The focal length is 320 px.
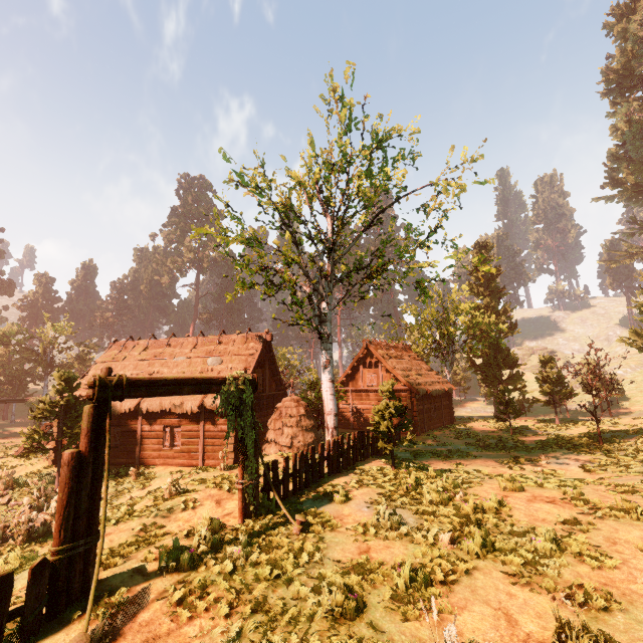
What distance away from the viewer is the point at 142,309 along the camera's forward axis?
247 feet

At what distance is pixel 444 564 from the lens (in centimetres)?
565

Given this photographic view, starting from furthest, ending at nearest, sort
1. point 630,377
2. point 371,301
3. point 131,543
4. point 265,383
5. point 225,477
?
point 371,301 → point 630,377 → point 265,383 → point 225,477 → point 131,543

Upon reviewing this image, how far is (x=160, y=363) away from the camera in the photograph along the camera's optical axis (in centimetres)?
2142

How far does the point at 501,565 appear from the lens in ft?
18.9

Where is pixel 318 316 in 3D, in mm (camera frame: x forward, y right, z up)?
(15906, -124, 224)

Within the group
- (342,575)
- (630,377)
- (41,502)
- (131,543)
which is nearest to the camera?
(342,575)

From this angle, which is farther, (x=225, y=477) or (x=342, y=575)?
(x=225, y=477)

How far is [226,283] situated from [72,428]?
61.6 metres

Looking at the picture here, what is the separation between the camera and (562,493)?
9531 millimetres

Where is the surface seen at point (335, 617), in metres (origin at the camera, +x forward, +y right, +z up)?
(4.56, 0.19, -4.20)

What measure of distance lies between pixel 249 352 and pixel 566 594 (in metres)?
18.0

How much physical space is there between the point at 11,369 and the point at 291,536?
50.7 m

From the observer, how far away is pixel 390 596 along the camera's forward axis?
16.2ft

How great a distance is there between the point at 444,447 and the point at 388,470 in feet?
31.8

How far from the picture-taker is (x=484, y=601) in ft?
16.0

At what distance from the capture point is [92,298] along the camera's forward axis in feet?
259

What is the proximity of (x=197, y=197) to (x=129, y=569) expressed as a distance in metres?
83.9

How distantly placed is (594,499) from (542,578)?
454 cm

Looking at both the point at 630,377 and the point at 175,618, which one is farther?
the point at 630,377

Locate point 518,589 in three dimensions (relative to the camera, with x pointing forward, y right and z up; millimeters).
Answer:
(5113, 3140, -4258)

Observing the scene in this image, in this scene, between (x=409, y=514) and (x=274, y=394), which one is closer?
(x=409, y=514)

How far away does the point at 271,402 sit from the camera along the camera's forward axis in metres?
23.0
